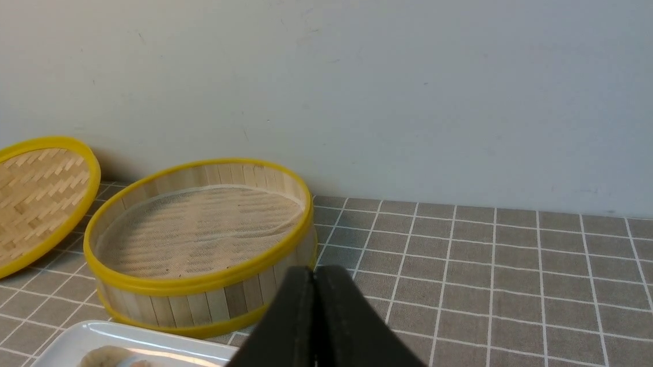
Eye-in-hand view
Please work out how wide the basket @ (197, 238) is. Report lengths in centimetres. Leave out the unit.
23.5

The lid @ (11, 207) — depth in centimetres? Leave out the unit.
74.8

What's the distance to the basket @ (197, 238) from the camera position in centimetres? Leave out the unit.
63.1

